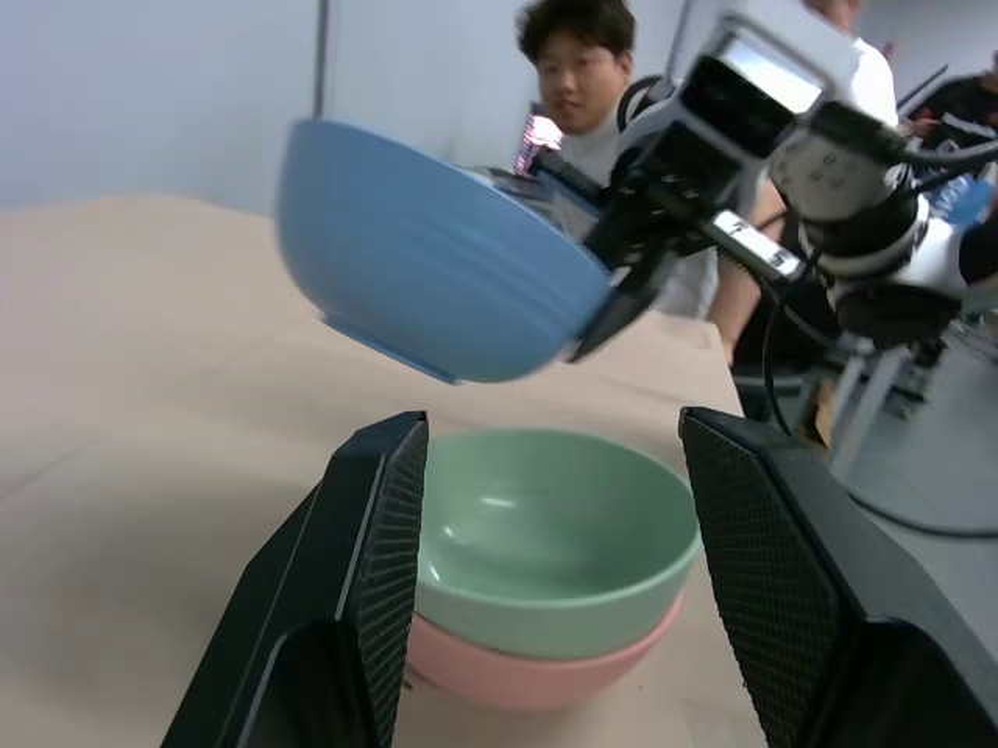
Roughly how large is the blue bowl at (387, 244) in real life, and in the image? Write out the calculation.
Actual size ≈ 11.1 cm
Opposite edges: (280, 191), (574, 338)
Size in the image = √((574 − 280)² + (338 − 191)²) = 329 px
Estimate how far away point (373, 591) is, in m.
0.064
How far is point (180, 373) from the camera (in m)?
0.410
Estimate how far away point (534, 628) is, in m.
0.190
